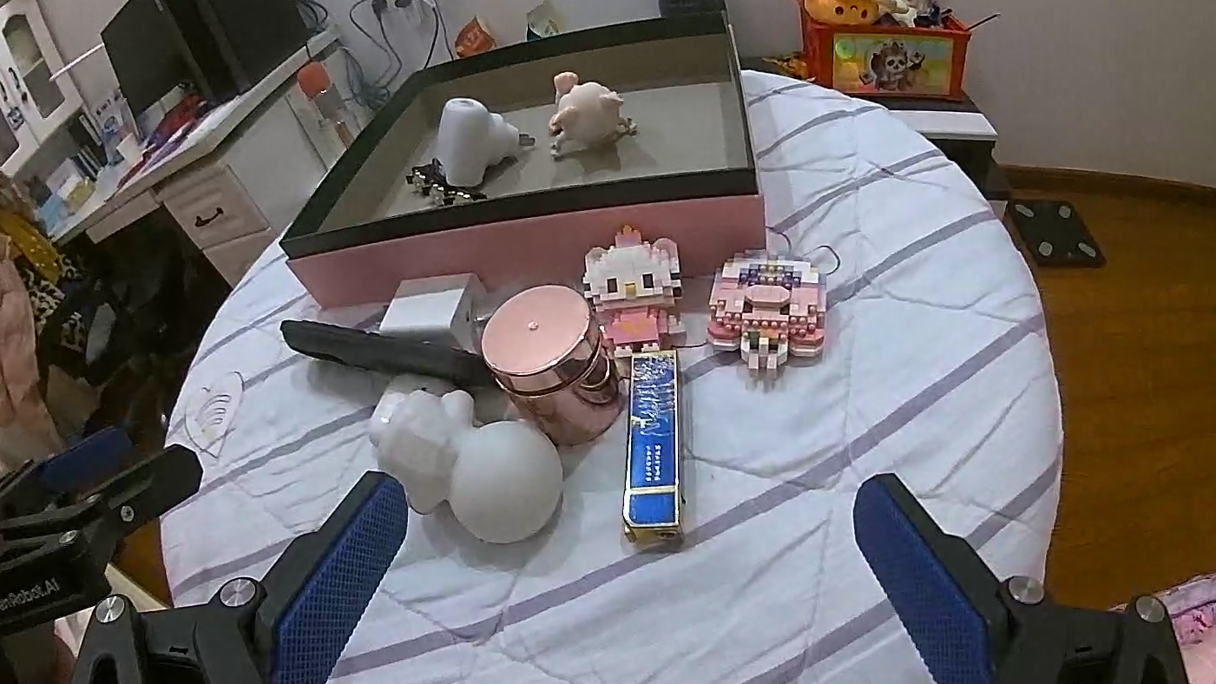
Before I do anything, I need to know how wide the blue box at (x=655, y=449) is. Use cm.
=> 2.0
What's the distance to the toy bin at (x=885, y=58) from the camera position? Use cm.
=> 83.7
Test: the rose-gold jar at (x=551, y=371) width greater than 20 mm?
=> Yep.
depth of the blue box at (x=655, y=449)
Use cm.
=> 19.2
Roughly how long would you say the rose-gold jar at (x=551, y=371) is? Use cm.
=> 6.6
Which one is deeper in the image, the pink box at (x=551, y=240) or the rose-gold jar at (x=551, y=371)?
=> pink box
